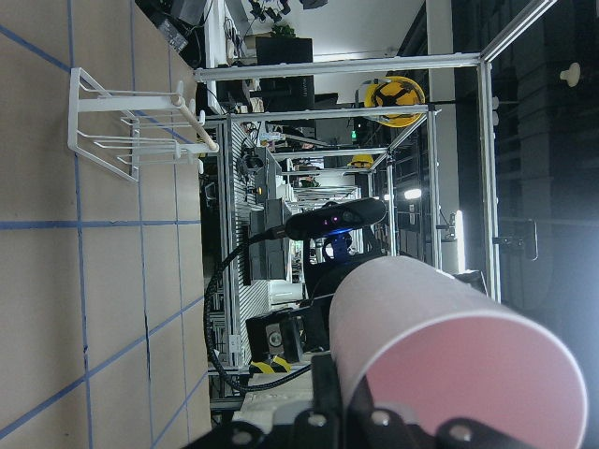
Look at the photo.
In this image, which is closer: the point at (x=42, y=51) or the point at (x=146, y=35)? The point at (x=42, y=51), I think.
In this image, which is closer: the point at (x=547, y=348) or the point at (x=38, y=189)? The point at (x=547, y=348), I think.
In this image, which is closer: the point at (x=478, y=382) or the point at (x=259, y=324)? The point at (x=478, y=382), I think.
Depth of the point at (x=419, y=389) from the viewer? Depth: 19.4 cm.
